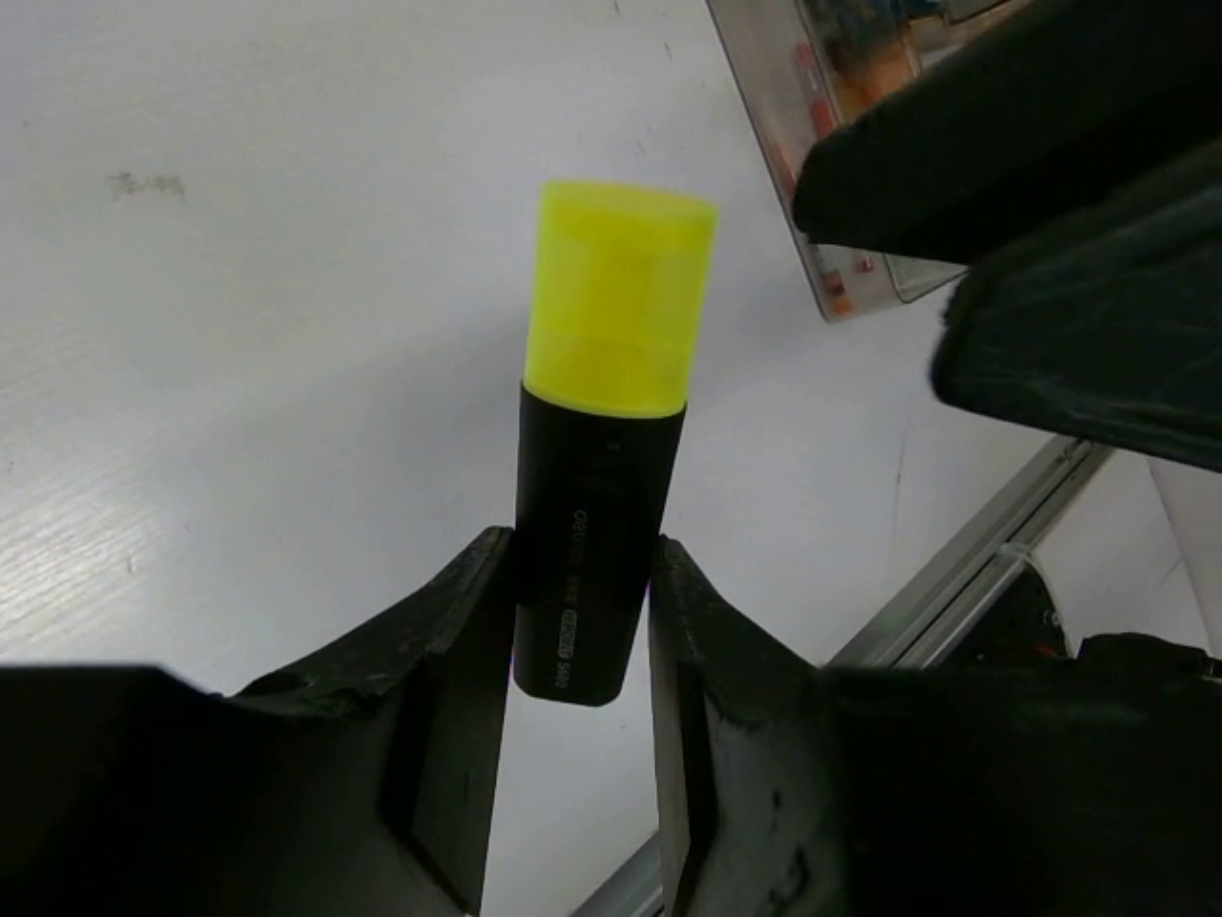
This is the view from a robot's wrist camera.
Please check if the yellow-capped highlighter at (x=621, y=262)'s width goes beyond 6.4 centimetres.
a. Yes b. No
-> b.
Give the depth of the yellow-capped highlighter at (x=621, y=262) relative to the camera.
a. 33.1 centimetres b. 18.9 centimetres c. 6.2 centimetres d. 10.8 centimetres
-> d.
